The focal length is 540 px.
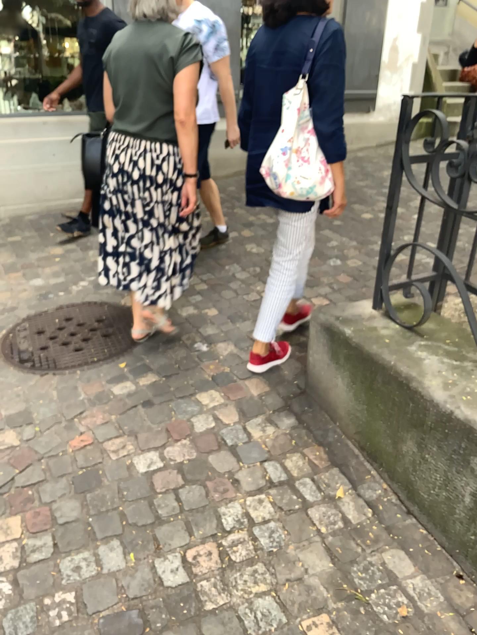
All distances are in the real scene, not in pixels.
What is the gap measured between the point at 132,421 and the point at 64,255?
1940 mm

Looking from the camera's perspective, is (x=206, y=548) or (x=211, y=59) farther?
(x=211, y=59)

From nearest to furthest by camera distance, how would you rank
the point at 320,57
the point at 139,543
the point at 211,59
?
the point at 139,543
the point at 320,57
the point at 211,59

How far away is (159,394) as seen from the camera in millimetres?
2283

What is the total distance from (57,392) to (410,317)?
1.50 metres

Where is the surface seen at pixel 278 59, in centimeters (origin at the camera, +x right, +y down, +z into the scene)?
(14, -89, 190)

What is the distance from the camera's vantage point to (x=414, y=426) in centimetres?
169

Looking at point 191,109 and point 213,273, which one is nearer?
point 191,109

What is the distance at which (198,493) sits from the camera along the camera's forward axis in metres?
1.82

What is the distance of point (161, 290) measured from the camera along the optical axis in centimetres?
249

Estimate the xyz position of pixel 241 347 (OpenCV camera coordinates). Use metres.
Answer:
(0.02, 0.18, 2.61)

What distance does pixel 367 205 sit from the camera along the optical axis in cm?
452

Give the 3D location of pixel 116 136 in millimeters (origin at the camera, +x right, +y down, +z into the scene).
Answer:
(-503, -727, 2230)

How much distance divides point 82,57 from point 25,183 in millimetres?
1176

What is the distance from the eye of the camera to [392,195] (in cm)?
201

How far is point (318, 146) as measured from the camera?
190cm

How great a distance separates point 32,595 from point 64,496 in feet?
1.16

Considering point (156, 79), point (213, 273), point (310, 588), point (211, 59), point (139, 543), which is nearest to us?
point (310, 588)

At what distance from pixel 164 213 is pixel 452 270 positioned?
3.99 ft

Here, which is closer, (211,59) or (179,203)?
(179,203)

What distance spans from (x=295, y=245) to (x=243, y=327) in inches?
28.4

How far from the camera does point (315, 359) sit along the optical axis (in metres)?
2.19

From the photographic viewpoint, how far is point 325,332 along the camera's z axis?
6.92 feet
